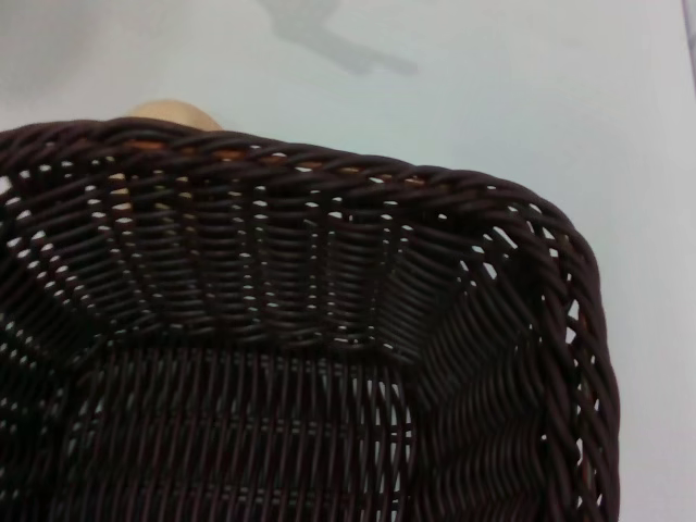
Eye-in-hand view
**Question:** Check whether the distance from the camera to the point at x=421, y=153 exceeds 60cm. Yes or no?
**Answer:** No

**Question:** Find the distance between the point at x=511, y=159 and the camera. I need it in cm.
**Answer:** 38.7cm

**Question:** How far is the point at x=338, y=83 from where the picture was taken in cm?
**Answer:** 38.7cm

**Question:** Give me the range from the camera to the point at x=544, y=64. I need it in cm.
**Answer:** 41.5cm

